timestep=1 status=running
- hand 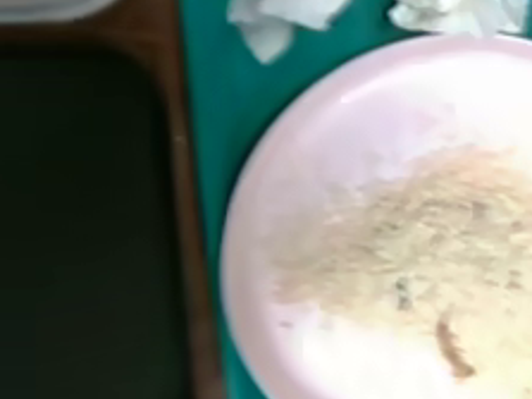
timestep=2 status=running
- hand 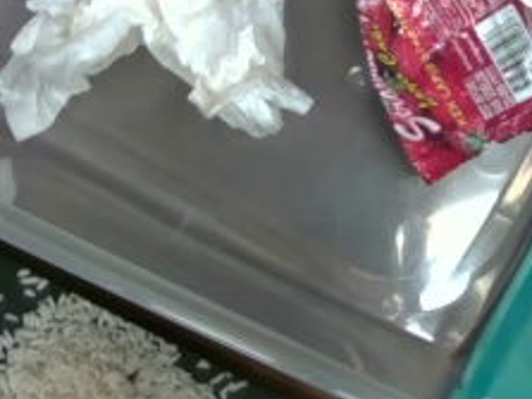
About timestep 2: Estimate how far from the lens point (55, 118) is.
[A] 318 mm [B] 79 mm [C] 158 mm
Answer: [A]
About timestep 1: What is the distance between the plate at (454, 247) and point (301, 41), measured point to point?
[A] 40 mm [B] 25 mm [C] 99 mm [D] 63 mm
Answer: [C]
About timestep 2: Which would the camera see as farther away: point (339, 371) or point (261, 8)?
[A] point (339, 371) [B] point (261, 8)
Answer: [B]
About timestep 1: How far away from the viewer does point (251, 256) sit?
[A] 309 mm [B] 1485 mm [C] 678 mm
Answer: [A]
